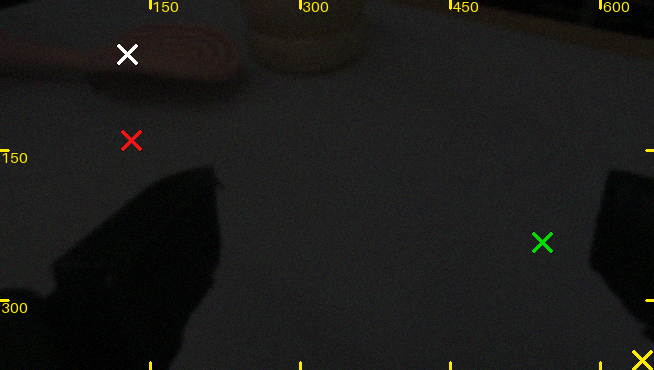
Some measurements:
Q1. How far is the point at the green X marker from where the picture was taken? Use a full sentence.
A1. The z-distance from the camera to the point at the green X marker is 20.9cm.

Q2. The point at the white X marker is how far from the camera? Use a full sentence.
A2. The distance from the camera to the point at the white X marker is 33.6cm.

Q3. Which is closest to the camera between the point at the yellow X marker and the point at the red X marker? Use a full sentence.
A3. Between the point at the red X marker and the point at the yellow X marker, the nearer to the camera turns out to be the point at the yellow X marker.

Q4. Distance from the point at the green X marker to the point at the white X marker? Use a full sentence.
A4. Taking depth into account, the point at the white X marker and the point at the green X marker are 30.8cm apart.

